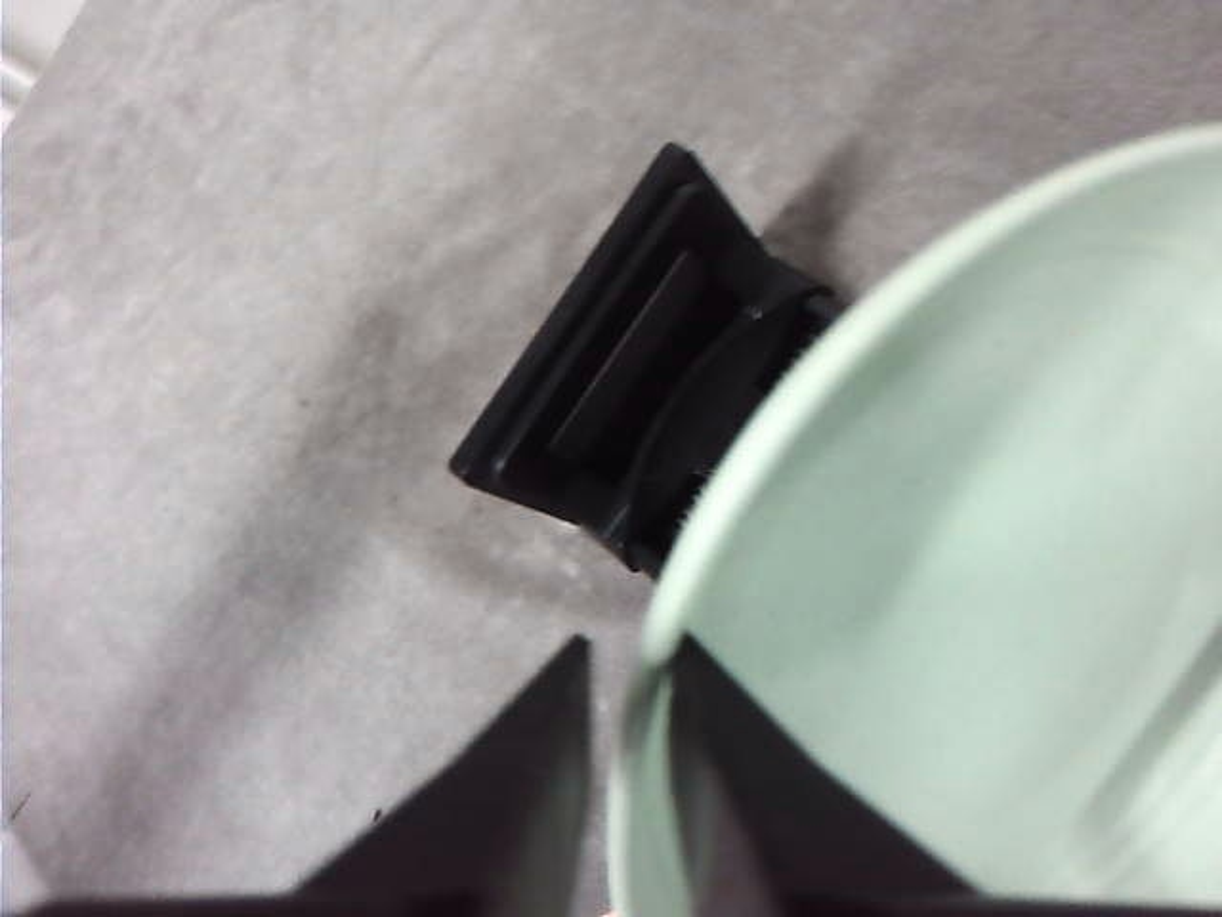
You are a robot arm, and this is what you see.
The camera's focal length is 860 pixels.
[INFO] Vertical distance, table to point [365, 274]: 0 mm
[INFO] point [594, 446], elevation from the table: 39 mm
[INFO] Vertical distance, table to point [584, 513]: 29 mm
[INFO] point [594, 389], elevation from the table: 55 mm
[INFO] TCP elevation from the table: 168 mm
